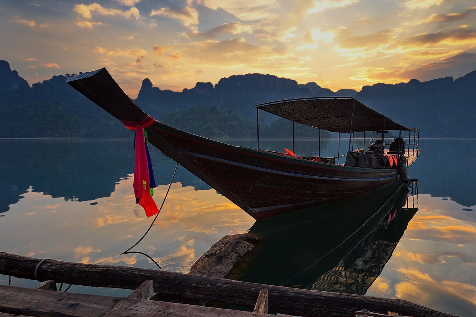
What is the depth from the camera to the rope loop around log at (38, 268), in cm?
257.4
